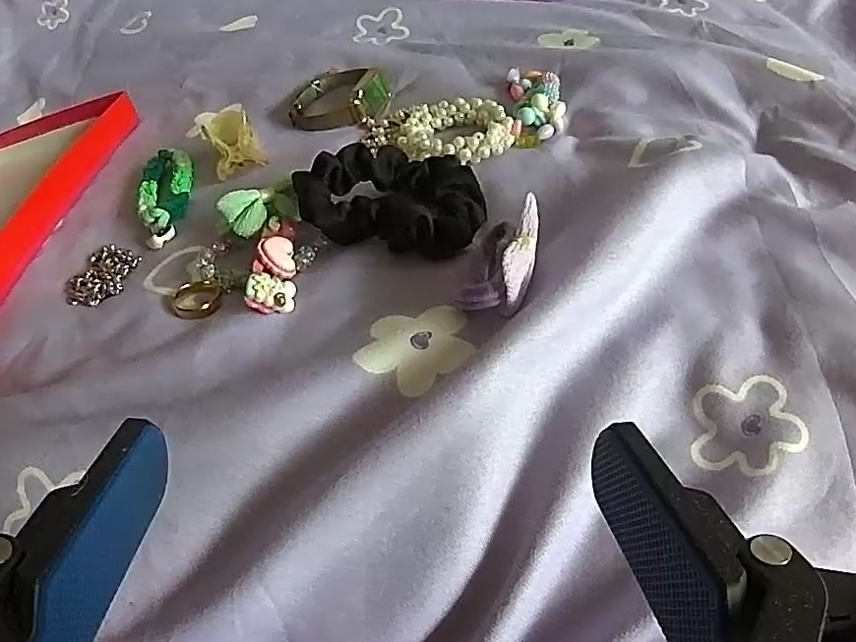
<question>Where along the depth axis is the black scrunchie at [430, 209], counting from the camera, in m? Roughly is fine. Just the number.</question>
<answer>0.26</answer>
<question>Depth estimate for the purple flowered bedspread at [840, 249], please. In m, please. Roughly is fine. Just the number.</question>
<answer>0.20</answer>
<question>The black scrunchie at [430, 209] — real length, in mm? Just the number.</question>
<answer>86</answer>
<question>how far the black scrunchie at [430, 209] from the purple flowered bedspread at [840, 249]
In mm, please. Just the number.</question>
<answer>183</answer>
